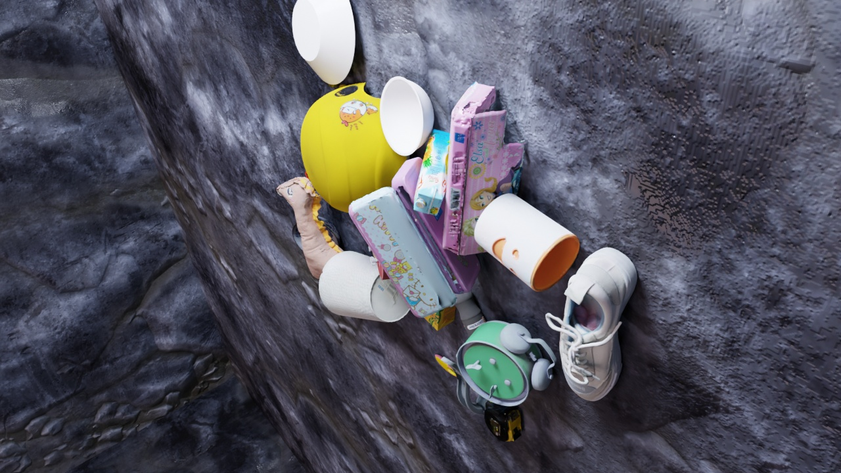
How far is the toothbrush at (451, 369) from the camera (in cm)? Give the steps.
Edges: (435, 359), (465, 381)
Actual size parallel to the image plane: about 7.1 cm
Apparent size = sqrt((465 - 435)^2 + (381 - 359)^2) = 37 px
Focal length: about 600 px
Depth = focal length * actual size / apparent size = 600 * 7.1 / 37 = 115.1 cm
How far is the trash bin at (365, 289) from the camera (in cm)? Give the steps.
Edges: (320, 299), (404, 299)
Actual size parallel to the image plane: about 16.3 cm
Apparent size = 404 - 320 = 84 px
Depth = focal length * actual size / apparent size = 600 * 16.3 / 84 = 116.4 cm
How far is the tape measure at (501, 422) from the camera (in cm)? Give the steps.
Edges: (484, 419), (523, 419)
Actual size parallel to the image plane: about 6.8 cm
Apparent size = 523 - 484 = 39 px
Depth = focal length * actual size / apparent size = 600 * 6.8 / 39 = 104.6 cm
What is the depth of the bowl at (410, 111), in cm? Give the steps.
Edges: (403, 77), (403, 156)
Actual size parallel to the image plane: about 11.4 cm
Apparent size = 156 - 77 = 79 px
Depth = focal length * actual size / apparent size = 600 * 11.4 / 79 = 86.6 cm
